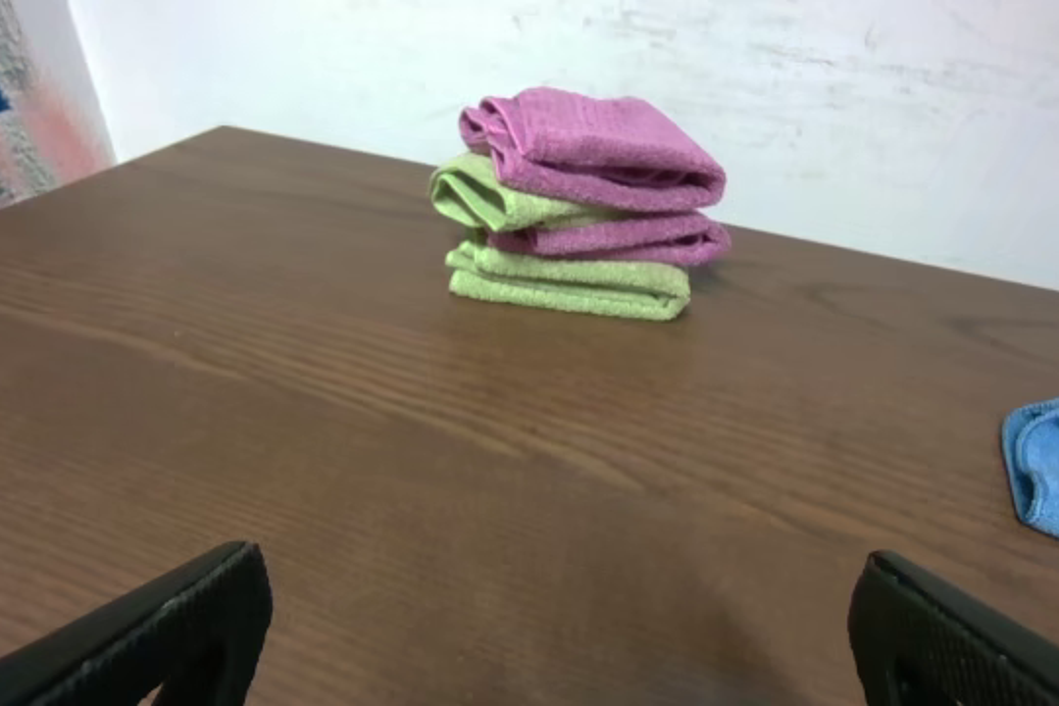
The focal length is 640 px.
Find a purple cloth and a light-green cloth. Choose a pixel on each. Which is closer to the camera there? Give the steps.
Purple cloth: pixel (583, 150), depth ≈ 36.7 cm
Light-green cloth: pixel (636, 291), depth ≈ 42.7 cm
Depths: 36.7 < 42.7
Closer: purple cloth
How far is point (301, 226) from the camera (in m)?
0.506
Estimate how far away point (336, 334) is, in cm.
39.2
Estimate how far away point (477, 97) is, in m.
0.636
